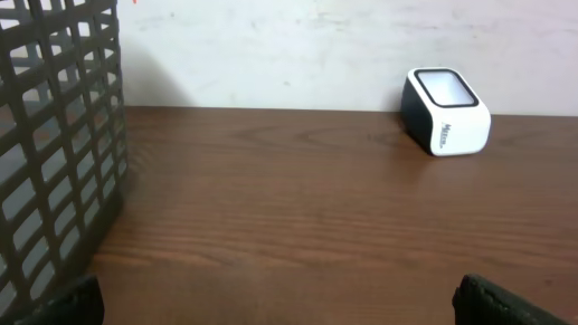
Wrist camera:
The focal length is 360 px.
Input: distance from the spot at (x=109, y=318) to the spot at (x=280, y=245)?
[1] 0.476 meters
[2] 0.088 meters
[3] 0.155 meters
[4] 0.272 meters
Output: 3
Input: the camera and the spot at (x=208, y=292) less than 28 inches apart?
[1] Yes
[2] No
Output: 1
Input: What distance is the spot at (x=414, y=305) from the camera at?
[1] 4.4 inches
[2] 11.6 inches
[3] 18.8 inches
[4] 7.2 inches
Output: 2
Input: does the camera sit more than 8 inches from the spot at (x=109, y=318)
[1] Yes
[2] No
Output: 1
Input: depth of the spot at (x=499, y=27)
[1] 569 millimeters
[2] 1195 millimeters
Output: 1
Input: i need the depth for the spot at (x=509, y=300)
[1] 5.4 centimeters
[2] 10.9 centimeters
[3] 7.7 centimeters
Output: 3
